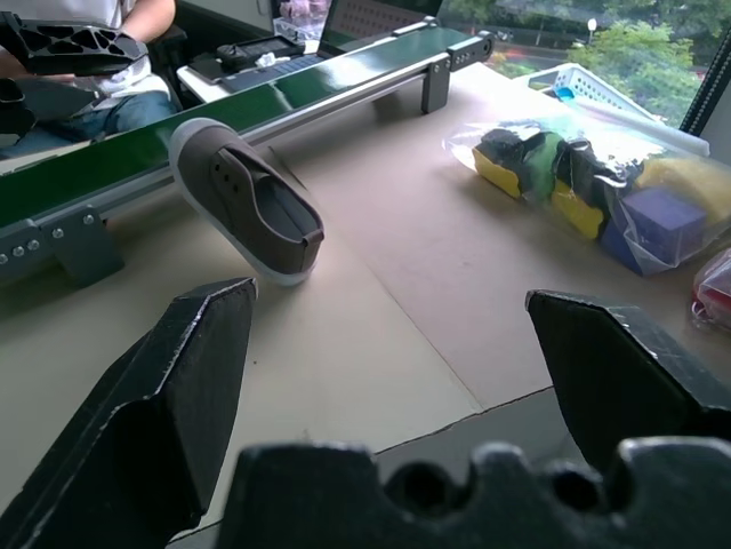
What's the camera's distance to the surface at [687, 451] in inches?
2.0 inches.
Which is the far one, the surface at [345, 188] or the surface at [433, 305]?
The surface at [345, 188].
Which one is closer to the lens, the surface at [335, 79] or the surface at [536, 143], in this image?
The surface at [536, 143].
For this image, determine the depth of the surface at [367, 254]. [inches]
15.4 inches.
